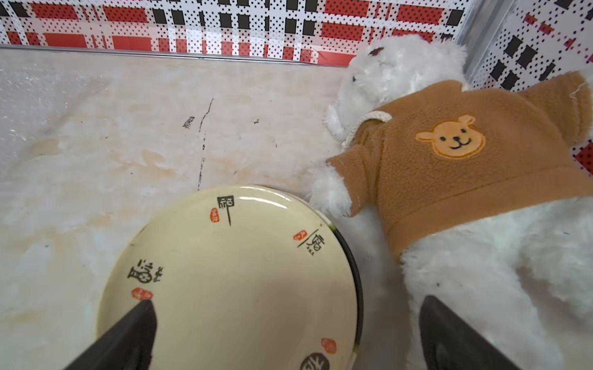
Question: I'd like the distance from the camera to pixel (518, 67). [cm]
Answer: 35.5 centimeters.

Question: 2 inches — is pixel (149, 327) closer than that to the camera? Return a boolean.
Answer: False

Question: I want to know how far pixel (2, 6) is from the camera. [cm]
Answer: 37.5 centimeters.

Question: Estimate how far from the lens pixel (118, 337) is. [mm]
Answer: 75 millimeters.

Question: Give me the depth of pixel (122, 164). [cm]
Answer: 25.5 centimeters.

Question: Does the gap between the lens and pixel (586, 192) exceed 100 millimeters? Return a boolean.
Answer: True

